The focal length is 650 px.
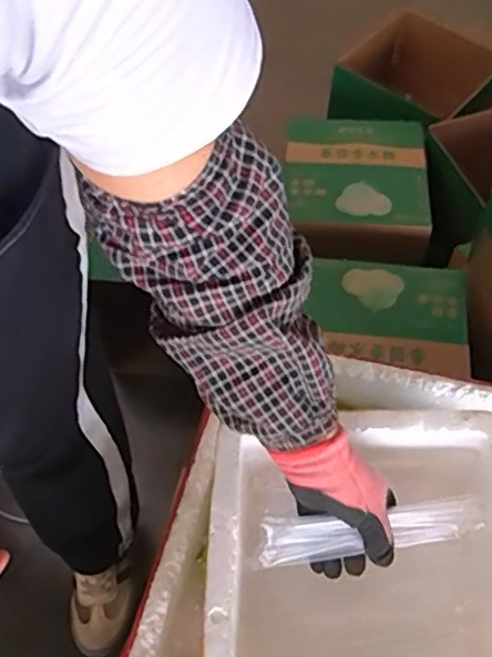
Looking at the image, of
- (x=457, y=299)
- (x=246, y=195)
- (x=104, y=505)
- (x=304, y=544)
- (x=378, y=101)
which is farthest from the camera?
(x=378, y=101)

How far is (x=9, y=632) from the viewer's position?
1071 mm

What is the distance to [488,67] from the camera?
1421mm

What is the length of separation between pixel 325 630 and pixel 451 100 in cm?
122.8

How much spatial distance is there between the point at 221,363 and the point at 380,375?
374mm

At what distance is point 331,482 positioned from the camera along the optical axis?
1.646 ft

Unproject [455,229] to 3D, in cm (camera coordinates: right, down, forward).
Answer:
(37.5, -17.6, 116.6)

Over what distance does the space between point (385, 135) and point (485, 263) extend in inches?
15.27

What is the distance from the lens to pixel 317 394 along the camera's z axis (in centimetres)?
46.5

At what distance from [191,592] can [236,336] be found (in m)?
0.374

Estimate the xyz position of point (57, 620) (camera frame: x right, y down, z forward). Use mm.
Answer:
(-325, 503, 1119)

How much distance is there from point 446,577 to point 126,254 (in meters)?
0.419

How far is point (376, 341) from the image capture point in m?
1.009

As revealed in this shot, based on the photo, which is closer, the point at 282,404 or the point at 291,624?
the point at 282,404

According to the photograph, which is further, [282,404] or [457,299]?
[457,299]

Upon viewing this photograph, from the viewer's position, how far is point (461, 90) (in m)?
1.448

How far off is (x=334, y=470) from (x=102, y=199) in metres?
0.266

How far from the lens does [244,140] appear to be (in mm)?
376

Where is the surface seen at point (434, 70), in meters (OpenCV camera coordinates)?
(0.429, -0.586, 1.489)

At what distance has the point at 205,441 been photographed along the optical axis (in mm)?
734

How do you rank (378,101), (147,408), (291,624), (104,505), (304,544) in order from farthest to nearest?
(378,101)
(147,408)
(104,505)
(291,624)
(304,544)

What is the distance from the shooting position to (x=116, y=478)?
0.876m

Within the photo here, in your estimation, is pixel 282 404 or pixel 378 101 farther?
pixel 378 101
